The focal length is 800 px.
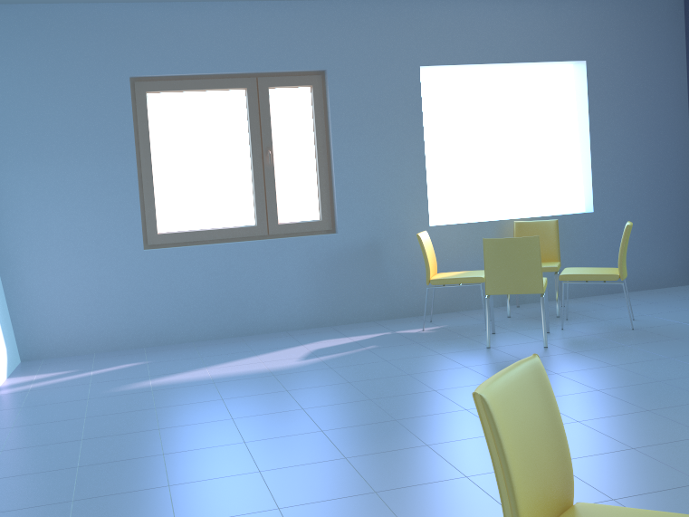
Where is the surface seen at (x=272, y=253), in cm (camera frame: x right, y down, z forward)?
(-55, -4, 608)

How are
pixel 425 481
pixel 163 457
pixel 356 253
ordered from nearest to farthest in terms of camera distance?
pixel 425 481, pixel 163 457, pixel 356 253

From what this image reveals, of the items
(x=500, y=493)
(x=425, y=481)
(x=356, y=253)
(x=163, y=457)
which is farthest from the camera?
(x=356, y=253)

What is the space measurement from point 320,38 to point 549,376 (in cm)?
314

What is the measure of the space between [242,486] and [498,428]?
5.68 feet

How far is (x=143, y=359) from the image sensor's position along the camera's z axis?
5.45m

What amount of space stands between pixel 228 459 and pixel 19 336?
2932 millimetres

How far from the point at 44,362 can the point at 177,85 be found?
2.19m

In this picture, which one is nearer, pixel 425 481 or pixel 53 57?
pixel 425 481

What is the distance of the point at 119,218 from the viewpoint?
5.76 m

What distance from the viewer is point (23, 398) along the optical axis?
4.59 m

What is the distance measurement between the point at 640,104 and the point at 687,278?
1.58 m

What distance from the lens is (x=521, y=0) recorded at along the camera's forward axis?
650 cm

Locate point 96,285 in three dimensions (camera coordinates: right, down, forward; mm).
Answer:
(-1789, 196, 5752)

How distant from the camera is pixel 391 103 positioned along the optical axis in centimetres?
626

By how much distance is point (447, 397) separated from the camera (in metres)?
4.08

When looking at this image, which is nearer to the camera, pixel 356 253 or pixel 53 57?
pixel 53 57

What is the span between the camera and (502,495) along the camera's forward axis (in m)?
1.53

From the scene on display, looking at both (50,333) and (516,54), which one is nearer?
(50,333)

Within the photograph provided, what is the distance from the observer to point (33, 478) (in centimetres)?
326

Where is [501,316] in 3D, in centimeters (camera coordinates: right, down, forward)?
(120, 44, 621)

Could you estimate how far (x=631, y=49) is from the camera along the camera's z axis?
680cm

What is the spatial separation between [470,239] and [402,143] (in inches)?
37.9
